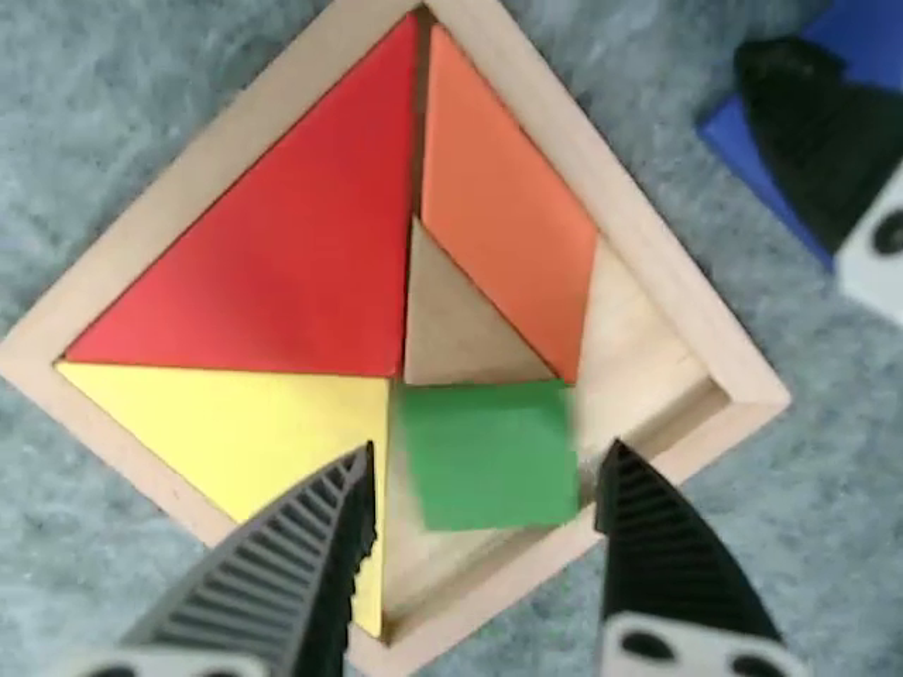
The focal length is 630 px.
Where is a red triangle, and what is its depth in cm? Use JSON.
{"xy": [284, 281], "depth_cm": 12.6}
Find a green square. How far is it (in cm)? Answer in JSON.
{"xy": [490, 447], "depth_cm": 14.4}
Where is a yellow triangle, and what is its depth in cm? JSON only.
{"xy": [243, 433], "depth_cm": 14.1}
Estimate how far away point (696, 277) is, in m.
0.132
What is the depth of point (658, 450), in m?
0.155
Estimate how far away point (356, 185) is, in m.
0.118
